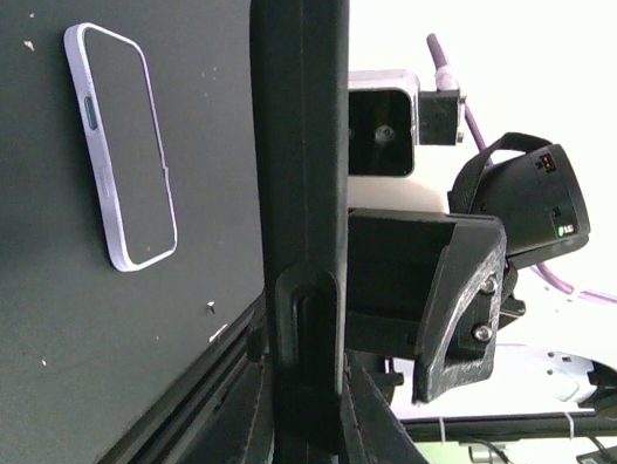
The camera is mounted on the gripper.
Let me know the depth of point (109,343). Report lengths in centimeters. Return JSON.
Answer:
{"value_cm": 27.1}
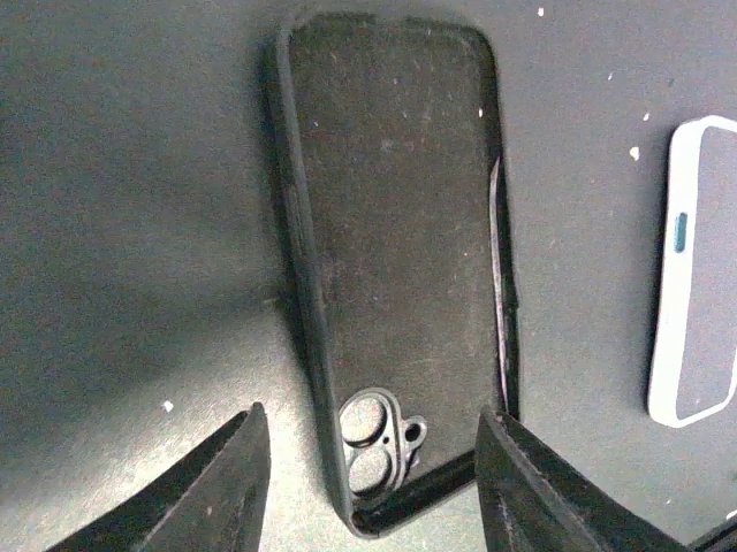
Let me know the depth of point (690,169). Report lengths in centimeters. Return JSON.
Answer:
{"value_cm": 20.6}
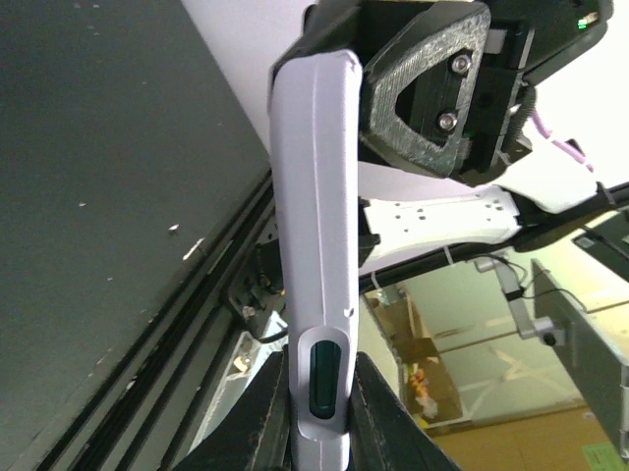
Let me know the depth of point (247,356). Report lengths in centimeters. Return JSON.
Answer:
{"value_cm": 40.7}
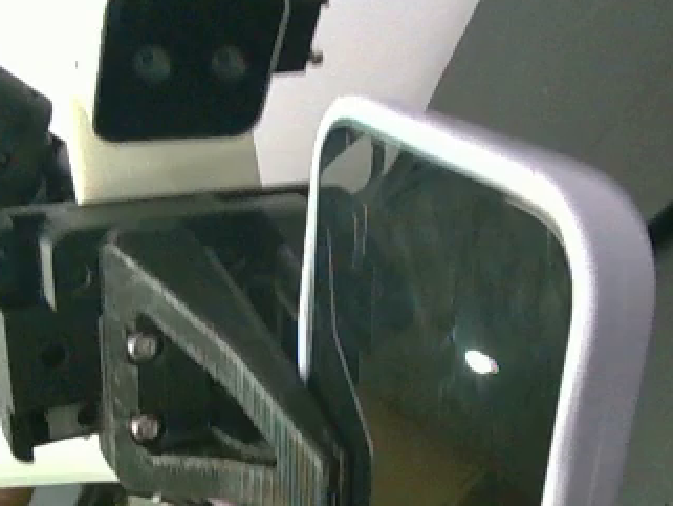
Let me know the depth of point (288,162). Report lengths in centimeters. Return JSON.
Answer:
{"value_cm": 71.9}
